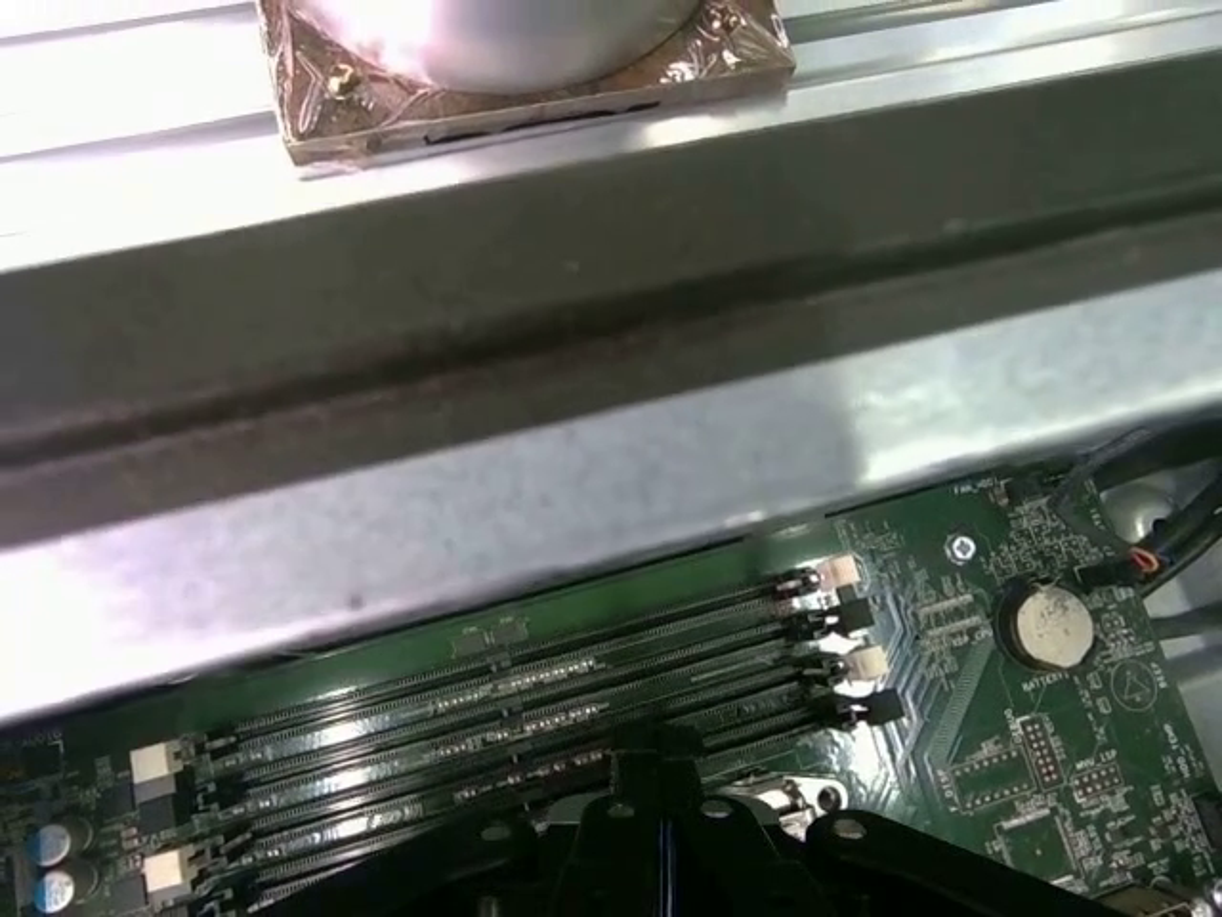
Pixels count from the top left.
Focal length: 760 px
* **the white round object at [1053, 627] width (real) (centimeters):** 2.1
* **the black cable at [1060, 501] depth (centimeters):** 19.9
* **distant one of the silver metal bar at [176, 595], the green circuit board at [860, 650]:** green circuit board
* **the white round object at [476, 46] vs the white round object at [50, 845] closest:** white round object at [50, 845]
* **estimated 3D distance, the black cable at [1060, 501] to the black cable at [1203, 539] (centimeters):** 4.7
